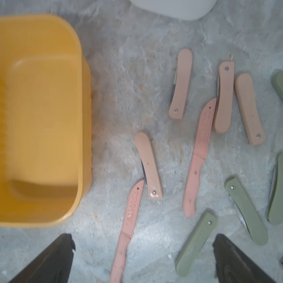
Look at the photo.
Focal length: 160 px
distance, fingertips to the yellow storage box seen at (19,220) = 8 inches
